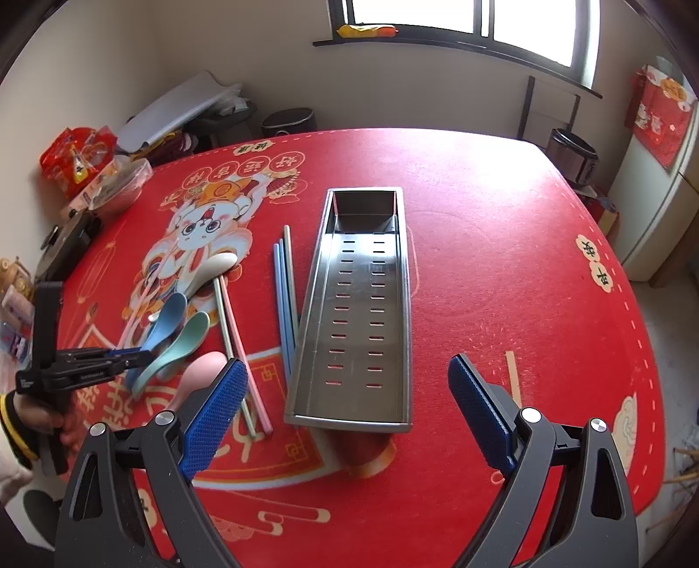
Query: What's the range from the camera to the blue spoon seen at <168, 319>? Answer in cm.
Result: That's 27.4 cm.
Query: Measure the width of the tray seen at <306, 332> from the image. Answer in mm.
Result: Maybe 95 mm.
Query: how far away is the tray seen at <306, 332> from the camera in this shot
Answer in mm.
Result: Roughly 230 mm from the viewpoint.
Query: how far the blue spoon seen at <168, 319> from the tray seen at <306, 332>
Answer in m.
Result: 0.184 m or so.
